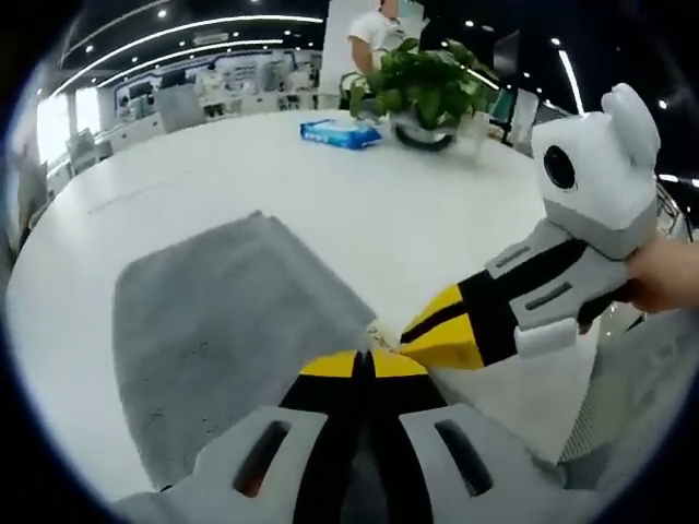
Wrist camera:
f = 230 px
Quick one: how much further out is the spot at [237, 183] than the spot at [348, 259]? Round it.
9 centimetres
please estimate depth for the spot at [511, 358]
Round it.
14 centimetres
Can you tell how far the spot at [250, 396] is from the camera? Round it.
10 centimetres
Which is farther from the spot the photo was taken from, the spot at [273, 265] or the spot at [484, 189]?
the spot at [484, 189]
